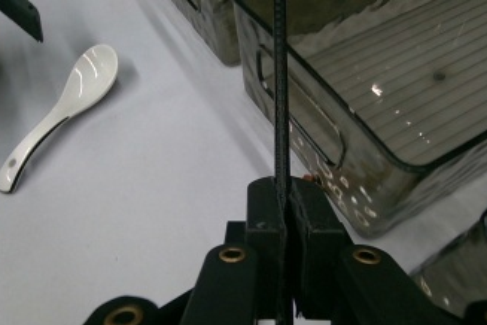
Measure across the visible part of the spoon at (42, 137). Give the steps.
Actual size ≈ 13.3 cm
Opposite edges: (0, 191), (113, 50)
Size in pixels = √((113 − 0)² + (191 − 50)²) = 181 px
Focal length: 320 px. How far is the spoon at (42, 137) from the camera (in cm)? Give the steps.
Distance from the camera = focal length × actual size / size in pixels = 320 × 13.3 / 181 = 23.5 cm
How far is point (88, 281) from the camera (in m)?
0.187
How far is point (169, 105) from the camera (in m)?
0.253
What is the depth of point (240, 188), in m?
0.208
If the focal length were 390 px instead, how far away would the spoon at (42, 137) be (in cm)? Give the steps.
Distance from the camera = focal length × actual size / size in pixels = 390 × 13.3 / 181 = 28.7 cm
